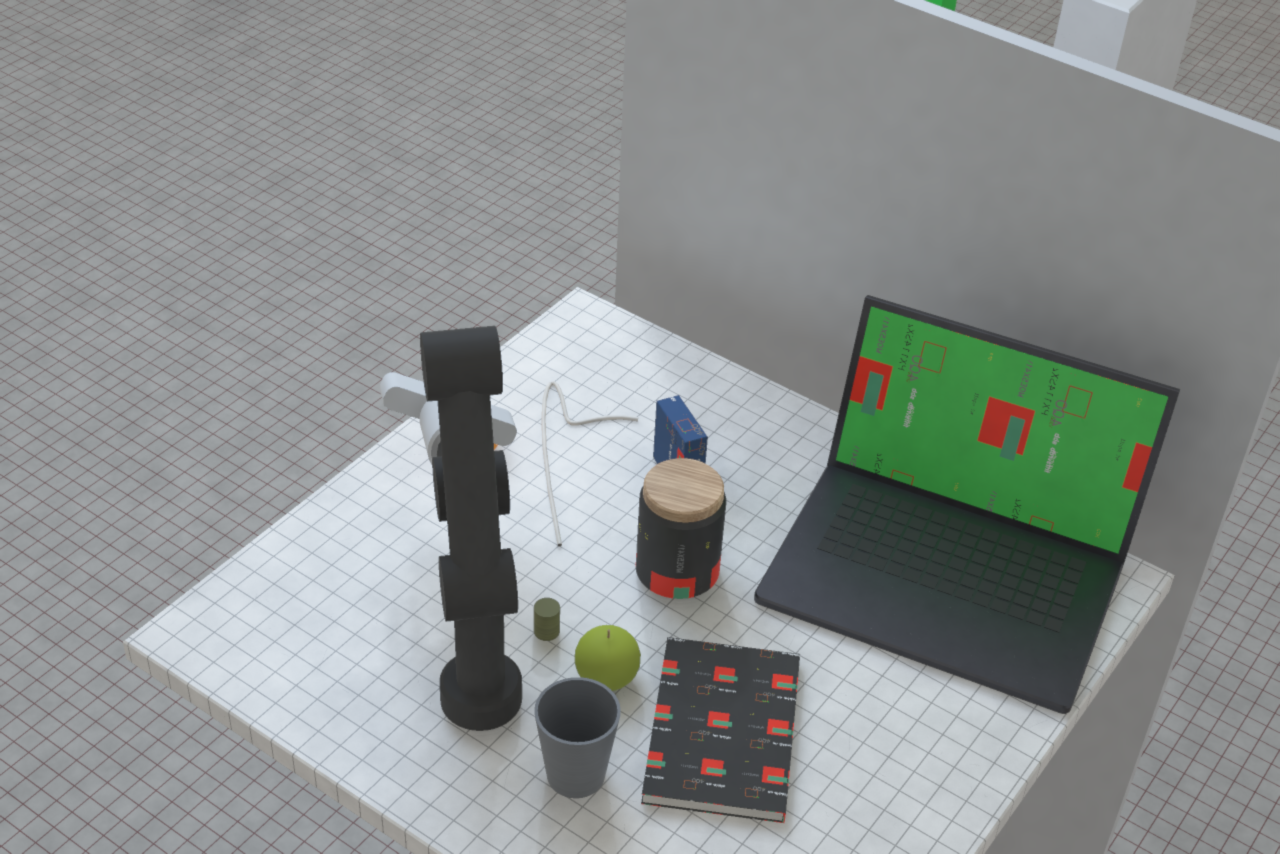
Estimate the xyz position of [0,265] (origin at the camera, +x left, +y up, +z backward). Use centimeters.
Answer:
(131.4, 33.2, -374.8)

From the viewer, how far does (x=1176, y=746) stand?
2932 millimetres

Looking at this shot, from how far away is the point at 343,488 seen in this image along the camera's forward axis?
198.8 cm

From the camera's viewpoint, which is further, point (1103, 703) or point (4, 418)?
point (4, 418)

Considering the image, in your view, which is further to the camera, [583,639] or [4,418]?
[4,418]

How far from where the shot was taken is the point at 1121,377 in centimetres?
185.7

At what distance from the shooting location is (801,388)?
2.273 meters

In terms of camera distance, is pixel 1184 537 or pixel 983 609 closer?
pixel 983 609

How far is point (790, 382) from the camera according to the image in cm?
227.9

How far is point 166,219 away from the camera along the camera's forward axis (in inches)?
153.16

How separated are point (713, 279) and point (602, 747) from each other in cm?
79.1

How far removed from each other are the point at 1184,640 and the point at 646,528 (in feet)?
5.209

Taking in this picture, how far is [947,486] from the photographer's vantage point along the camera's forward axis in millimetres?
1981

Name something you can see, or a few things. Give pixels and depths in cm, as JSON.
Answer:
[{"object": "laptop", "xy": [973, 503], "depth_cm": 197.6}, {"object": "cylinder", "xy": [546, 619], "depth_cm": 181.4}]

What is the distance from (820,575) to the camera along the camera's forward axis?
190.2cm

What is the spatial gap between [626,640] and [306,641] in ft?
1.067

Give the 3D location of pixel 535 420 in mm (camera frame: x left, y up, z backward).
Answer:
(119, 7, -2083)

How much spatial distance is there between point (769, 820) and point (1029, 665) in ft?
1.076
